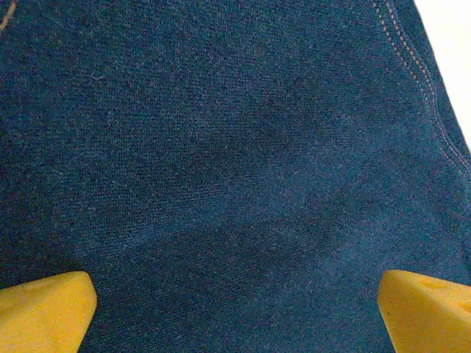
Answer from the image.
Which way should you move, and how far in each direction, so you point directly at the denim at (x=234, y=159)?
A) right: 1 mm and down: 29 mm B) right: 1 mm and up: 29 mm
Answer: B
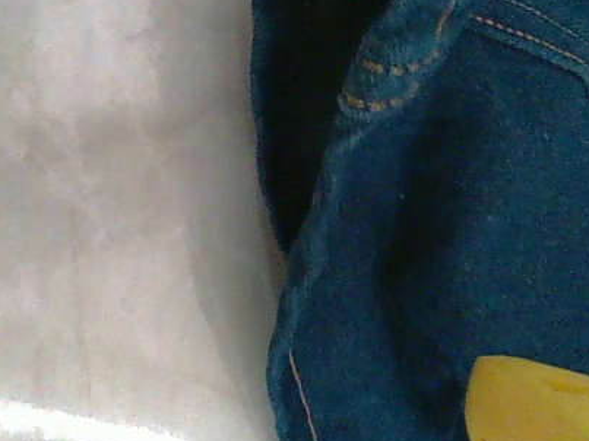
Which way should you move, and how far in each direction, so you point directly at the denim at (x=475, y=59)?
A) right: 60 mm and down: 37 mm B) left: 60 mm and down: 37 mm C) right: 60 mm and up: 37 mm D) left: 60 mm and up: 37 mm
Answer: C
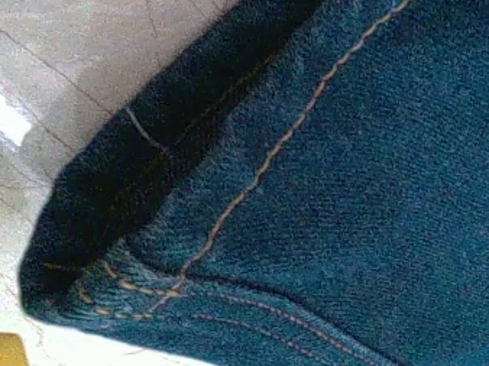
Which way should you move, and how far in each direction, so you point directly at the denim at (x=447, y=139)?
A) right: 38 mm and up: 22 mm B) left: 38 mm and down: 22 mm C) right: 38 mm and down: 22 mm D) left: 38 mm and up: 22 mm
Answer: A
